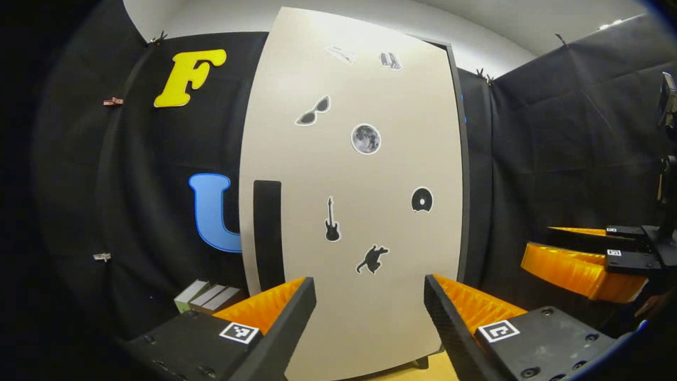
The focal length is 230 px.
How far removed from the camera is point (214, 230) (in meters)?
0.677

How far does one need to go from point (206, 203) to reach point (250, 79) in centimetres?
49.6

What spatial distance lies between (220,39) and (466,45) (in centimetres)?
138.5

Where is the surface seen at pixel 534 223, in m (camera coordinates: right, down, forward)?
(0.772, 0.178, 0.657)

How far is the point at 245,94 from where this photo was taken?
663 mm

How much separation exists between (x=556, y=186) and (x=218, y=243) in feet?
4.112

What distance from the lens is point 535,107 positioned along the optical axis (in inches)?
24.42

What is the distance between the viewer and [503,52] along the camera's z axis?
100.9cm

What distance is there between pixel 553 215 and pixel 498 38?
1.522 metres

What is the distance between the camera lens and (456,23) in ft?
3.216

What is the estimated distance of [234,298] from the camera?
0.495m

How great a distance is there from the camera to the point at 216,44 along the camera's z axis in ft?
2.056

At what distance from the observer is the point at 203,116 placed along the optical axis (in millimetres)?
635

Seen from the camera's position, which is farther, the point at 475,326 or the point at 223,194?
the point at 223,194

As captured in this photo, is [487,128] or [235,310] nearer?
[235,310]

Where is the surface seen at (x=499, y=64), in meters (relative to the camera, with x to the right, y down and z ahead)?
(1.045, -0.940, 1.002)

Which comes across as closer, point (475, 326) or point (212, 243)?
point (475, 326)
